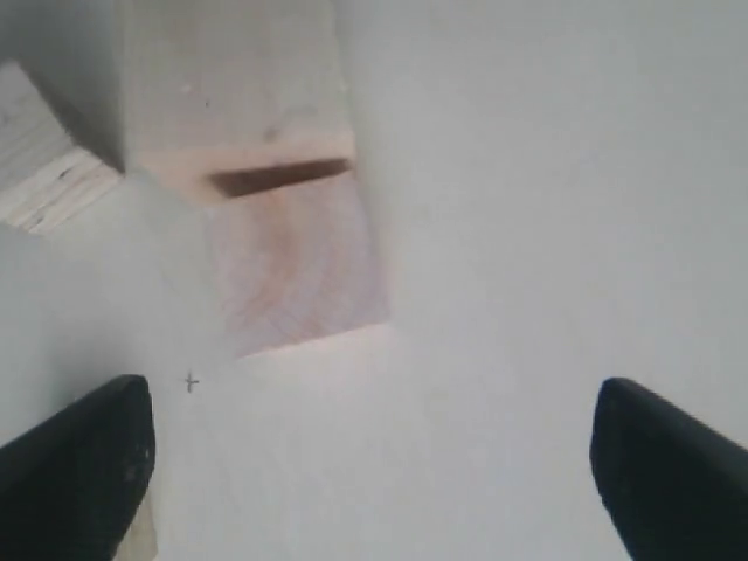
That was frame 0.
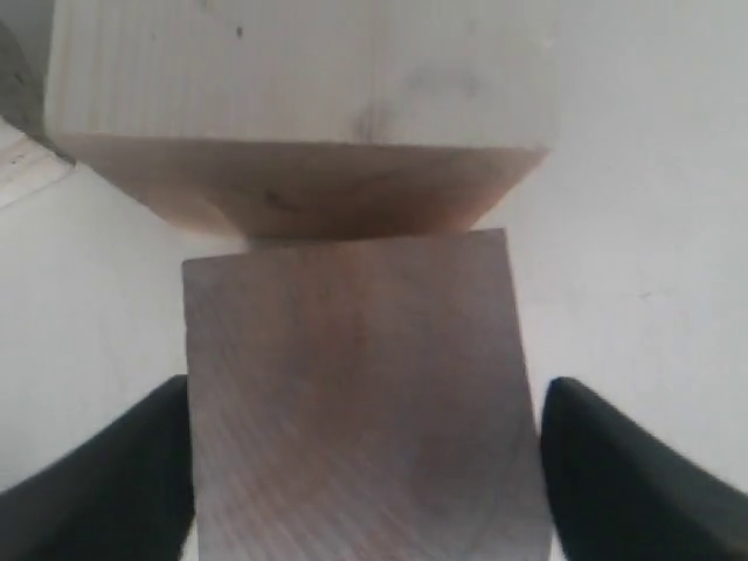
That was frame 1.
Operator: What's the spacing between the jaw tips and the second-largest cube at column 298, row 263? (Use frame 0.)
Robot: The second-largest cube at column 298, row 263 is 10.8 centimeters away.
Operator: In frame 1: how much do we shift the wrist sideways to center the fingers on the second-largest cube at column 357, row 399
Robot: My estimate is 0.2 centimeters to the left.
